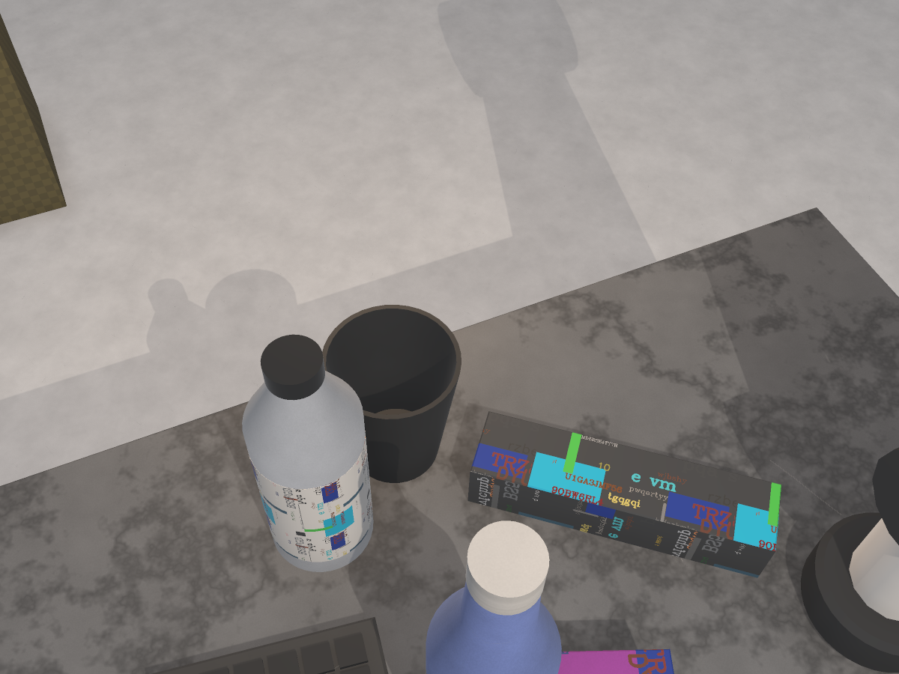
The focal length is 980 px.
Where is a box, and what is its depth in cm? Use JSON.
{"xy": [626, 494], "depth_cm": 58.6}
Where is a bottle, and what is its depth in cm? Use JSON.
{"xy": [309, 457], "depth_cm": 49.2}
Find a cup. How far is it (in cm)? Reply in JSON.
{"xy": [398, 380], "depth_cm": 64.1}
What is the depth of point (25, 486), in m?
0.626
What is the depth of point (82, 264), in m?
1.536
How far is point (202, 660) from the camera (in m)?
0.549
